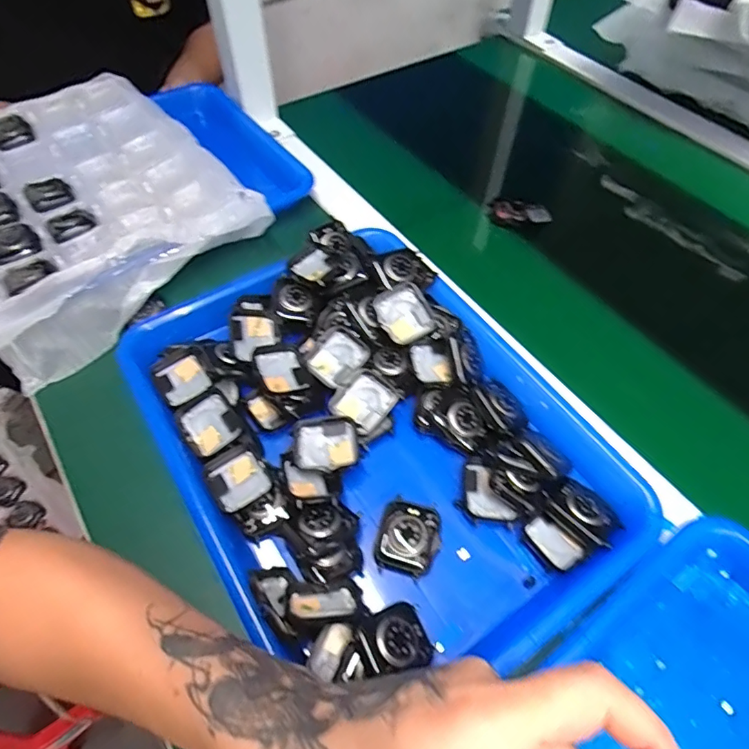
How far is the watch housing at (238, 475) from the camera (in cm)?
33.0
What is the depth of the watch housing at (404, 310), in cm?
38.4
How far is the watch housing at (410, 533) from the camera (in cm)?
31.7
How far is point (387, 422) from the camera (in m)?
0.33
